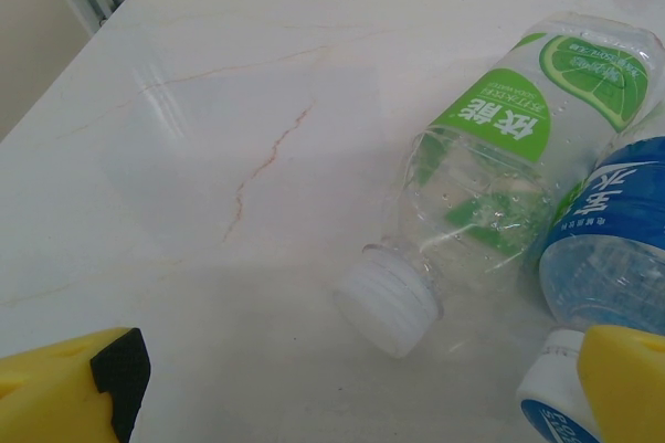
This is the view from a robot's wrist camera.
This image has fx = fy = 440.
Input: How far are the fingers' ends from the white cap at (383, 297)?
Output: 3.2 cm.
